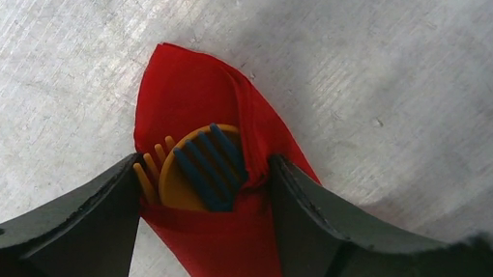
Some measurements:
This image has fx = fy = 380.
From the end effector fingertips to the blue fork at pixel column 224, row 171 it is 1.4 centimeters.
